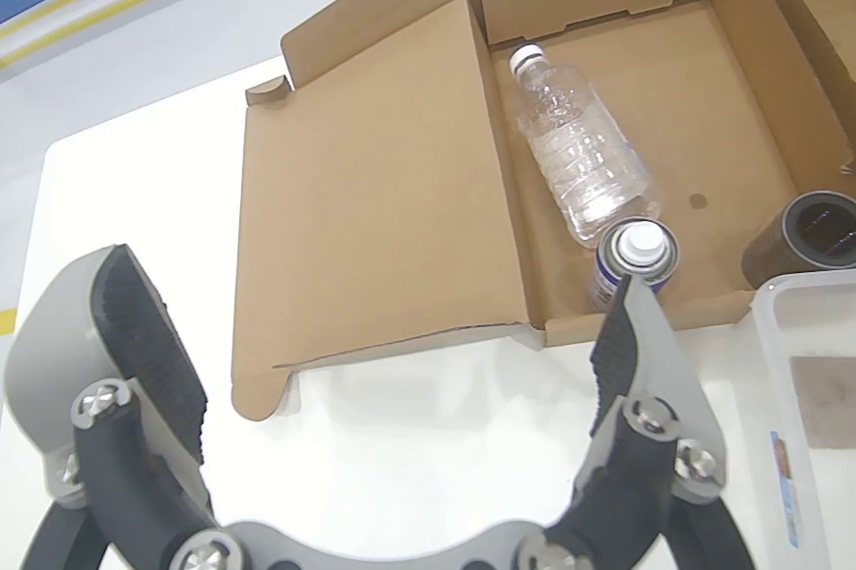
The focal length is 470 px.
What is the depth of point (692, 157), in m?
0.372
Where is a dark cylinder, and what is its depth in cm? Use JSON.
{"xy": [821, 229], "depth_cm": 27.4}
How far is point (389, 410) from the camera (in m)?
0.378
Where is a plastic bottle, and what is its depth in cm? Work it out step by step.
Location: (593, 171)
Opposite edges: (535, 158), (614, 119)
Apparent span = sqrt((614 - 535)^2 + (158 - 119)^2) = 88 px
Physical span: about 6.2 cm
Depth = focal length * physical span / apparent span = 470 * 6.2 / 88 = 33.1 cm
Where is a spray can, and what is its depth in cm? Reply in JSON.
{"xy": [638, 247], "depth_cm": 26.0}
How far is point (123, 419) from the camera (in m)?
0.081
